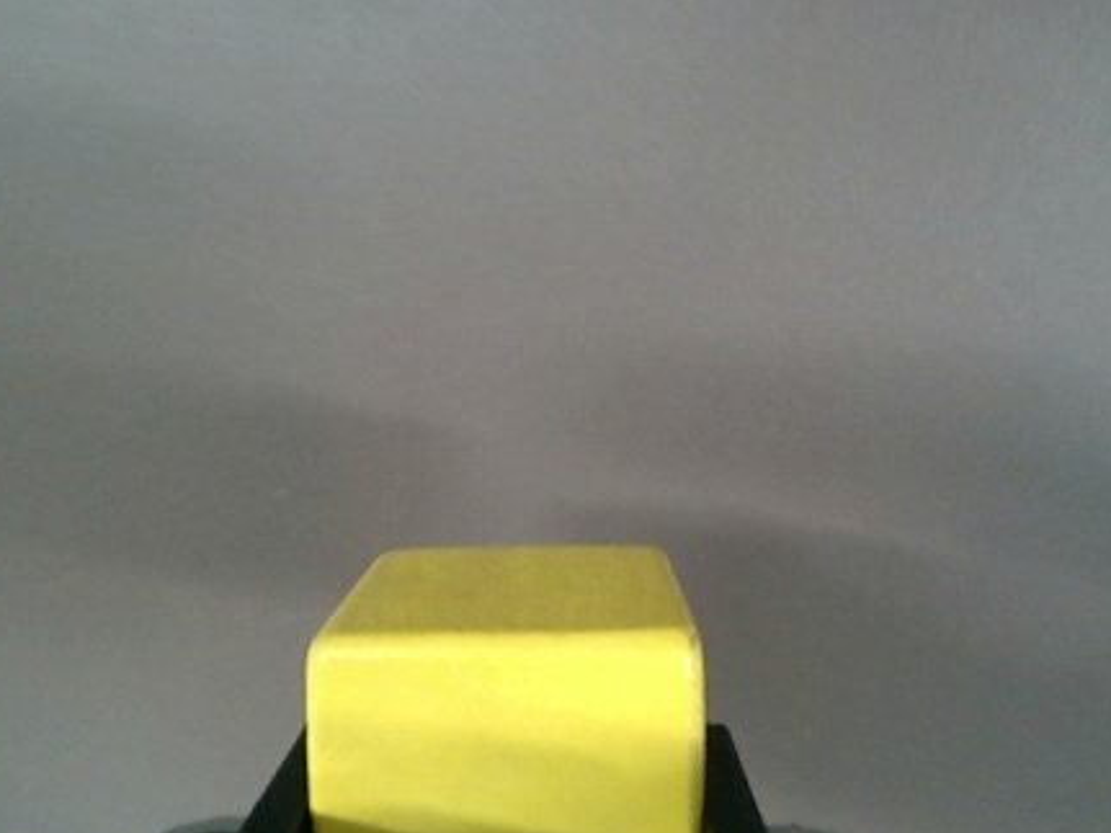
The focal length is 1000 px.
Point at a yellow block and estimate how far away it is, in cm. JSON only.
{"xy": [509, 695], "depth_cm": 12.3}
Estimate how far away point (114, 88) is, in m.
0.24
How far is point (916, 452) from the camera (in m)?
0.25
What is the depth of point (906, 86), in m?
0.23
